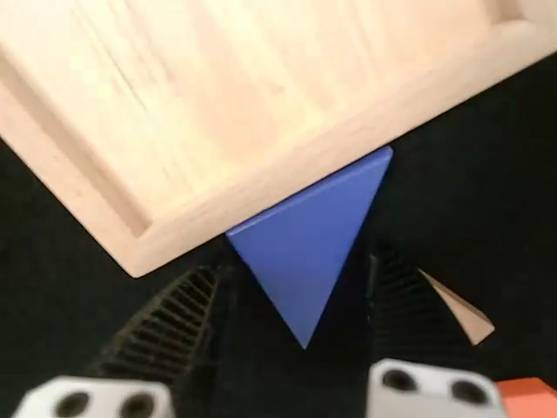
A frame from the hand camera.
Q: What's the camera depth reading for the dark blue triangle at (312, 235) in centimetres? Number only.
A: 11.1
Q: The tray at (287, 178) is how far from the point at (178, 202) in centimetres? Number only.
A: 3.1
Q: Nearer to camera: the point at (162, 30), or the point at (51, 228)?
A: point at (162, 30)
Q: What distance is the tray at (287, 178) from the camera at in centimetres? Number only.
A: 10.3
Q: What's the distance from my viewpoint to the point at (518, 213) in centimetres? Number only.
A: 11.2
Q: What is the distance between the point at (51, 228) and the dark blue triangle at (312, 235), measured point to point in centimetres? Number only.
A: 7.4
